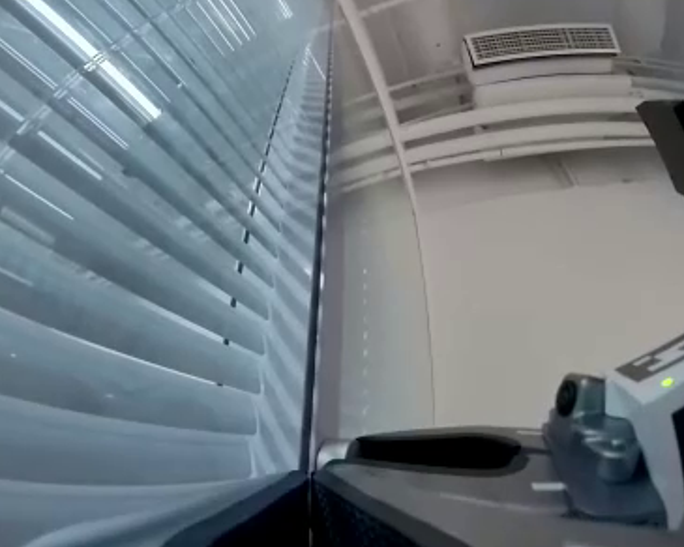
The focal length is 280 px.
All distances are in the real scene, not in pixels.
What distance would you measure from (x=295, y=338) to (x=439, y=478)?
10.0cm

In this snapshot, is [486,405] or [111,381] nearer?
[111,381]

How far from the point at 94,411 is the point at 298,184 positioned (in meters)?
0.198

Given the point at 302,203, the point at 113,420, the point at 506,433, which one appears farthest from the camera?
the point at 302,203

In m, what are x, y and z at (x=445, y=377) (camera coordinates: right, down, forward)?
(0.522, 0.499, 1.319)

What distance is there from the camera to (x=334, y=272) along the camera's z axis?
0.183 m

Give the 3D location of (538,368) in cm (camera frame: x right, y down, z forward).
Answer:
(97.1, 42.1, 121.4)

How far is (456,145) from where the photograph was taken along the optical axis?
1474 mm

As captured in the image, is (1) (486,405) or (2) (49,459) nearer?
(2) (49,459)

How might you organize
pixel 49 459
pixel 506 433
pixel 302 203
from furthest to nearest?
pixel 302 203, pixel 506 433, pixel 49 459

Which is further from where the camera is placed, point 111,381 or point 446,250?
point 446,250

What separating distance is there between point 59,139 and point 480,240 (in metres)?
1.775

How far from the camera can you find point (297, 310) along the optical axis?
0.161 meters

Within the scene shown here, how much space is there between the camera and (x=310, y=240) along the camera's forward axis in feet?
0.611

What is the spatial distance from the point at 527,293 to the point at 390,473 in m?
1.597

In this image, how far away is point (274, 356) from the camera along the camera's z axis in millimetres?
153

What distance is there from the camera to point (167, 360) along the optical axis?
9.6 cm

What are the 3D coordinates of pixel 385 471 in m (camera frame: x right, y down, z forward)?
(0.022, 0.088, 0.109)

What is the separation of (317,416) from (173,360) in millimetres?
78

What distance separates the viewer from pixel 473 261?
155.8 cm

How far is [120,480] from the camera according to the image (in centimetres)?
7.3

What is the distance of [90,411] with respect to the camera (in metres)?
0.074

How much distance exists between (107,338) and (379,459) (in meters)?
0.147
